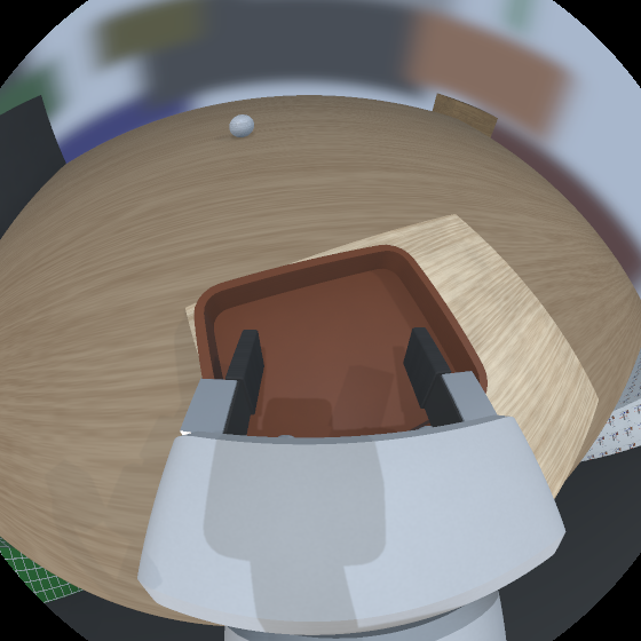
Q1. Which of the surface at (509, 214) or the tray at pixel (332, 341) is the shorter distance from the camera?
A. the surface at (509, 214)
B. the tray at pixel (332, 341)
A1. B

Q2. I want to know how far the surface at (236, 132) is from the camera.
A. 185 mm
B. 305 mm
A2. B

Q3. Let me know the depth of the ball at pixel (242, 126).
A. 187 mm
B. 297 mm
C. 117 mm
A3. B

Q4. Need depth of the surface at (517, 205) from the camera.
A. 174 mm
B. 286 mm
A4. B

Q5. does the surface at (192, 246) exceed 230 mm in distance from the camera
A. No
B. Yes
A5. A

